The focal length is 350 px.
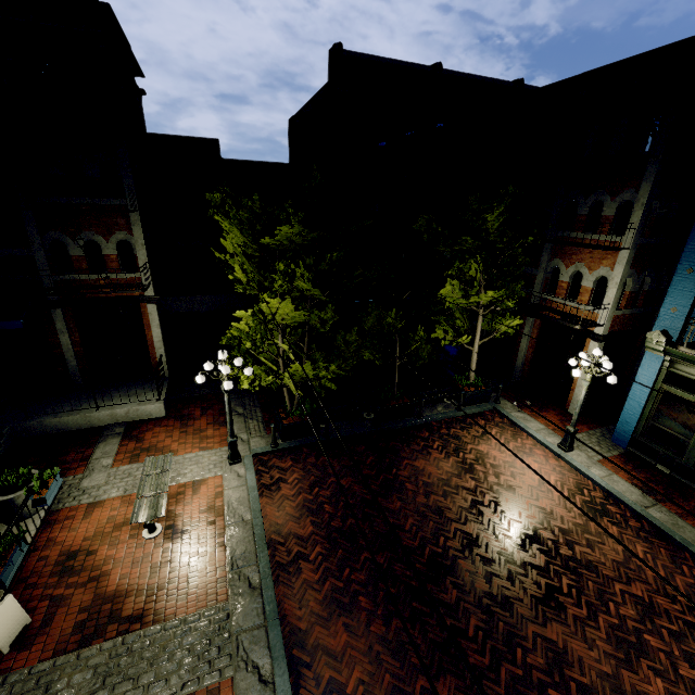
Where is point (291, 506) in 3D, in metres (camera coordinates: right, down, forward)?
(-1.51, 4.30, 9.39)

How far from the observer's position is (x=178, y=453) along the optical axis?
1101 cm

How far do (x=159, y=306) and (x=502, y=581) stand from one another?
15.8 meters

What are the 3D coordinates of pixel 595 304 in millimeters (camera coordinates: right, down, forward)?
(8541, -1476, 11961)

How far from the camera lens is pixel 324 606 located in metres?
7.10

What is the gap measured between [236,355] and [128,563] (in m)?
5.41

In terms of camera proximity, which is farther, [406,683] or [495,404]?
[495,404]

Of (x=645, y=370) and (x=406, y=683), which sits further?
(x=645, y=370)

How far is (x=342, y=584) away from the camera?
7512 mm

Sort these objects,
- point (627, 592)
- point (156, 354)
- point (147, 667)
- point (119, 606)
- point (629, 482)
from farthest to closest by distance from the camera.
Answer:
point (156, 354)
point (629, 482)
point (627, 592)
point (119, 606)
point (147, 667)

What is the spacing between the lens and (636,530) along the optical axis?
9.05 metres

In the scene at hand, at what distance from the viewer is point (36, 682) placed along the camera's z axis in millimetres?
5738

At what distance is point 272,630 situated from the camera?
21.4ft

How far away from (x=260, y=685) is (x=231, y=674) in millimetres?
529

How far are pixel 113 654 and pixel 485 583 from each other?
24.1 ft

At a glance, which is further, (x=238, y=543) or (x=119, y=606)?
(x=238, y=543)

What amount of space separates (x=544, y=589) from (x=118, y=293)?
15.7m

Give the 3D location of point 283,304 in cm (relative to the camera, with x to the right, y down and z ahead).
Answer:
(-165, -112, 905)

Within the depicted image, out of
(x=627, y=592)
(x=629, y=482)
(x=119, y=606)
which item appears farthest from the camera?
(x=629, y=482)

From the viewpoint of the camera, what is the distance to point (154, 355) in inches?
560

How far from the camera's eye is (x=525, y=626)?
689 centimetres

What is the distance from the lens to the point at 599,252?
12461mm

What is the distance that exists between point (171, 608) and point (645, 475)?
13.4m
